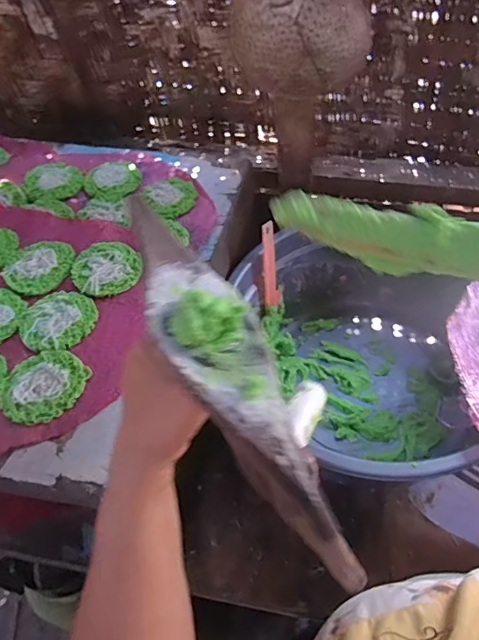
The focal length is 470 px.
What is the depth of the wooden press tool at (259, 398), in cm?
27.0
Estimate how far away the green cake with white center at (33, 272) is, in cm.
56.6
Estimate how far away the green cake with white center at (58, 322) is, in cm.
52.5
